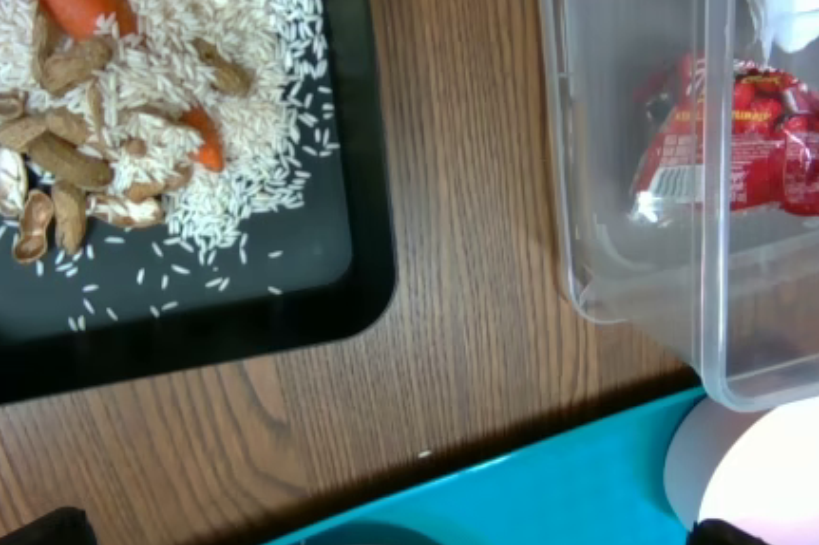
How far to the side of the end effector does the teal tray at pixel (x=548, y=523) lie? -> right by 8.8 centimetres
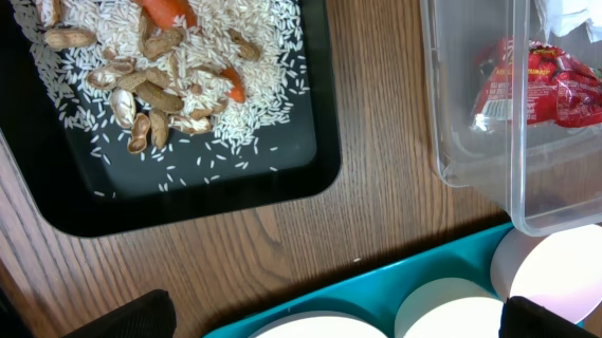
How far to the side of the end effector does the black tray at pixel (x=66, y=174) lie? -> left by 17.8 centimetres
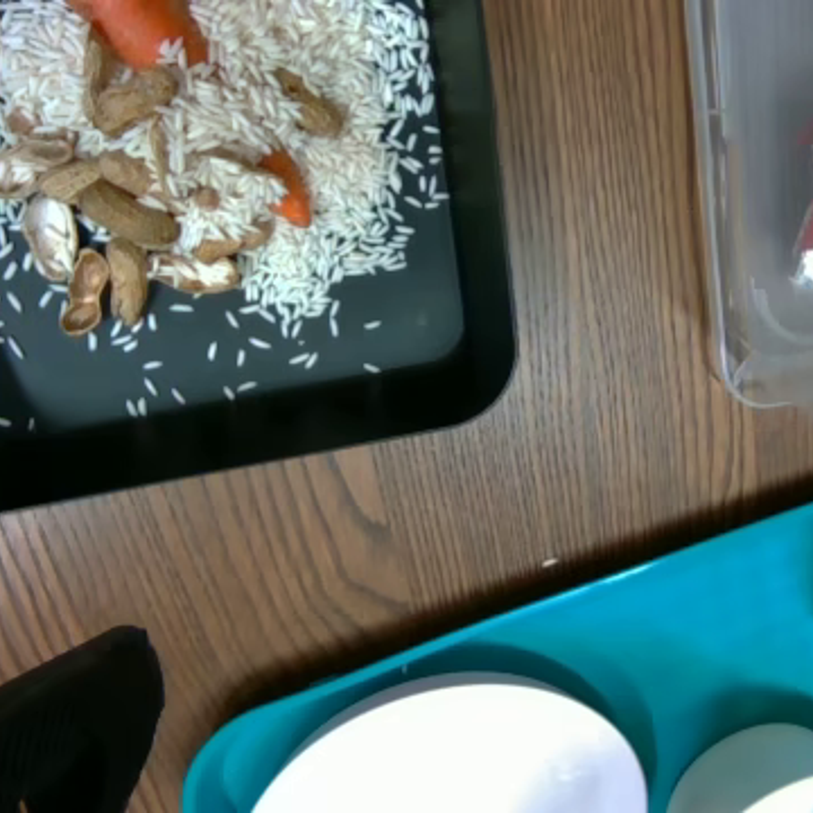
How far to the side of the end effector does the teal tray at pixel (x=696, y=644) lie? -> right by 8.8 centimetres
